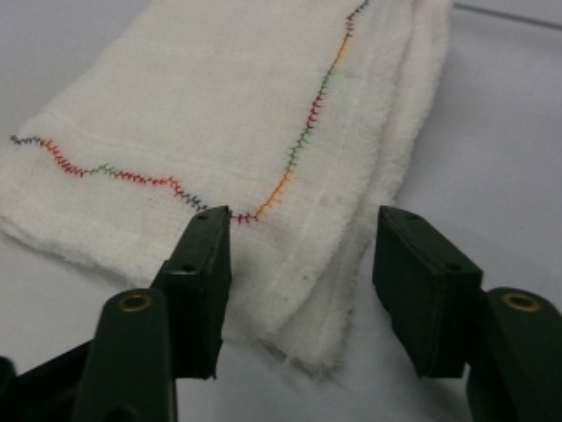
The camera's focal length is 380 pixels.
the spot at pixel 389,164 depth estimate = 12 cm.
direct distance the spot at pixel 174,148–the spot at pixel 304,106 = 5 cm.
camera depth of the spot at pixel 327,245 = 11 cm.
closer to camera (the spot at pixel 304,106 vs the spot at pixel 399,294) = The spot at pixel 399,294.
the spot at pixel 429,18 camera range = 13 cm.
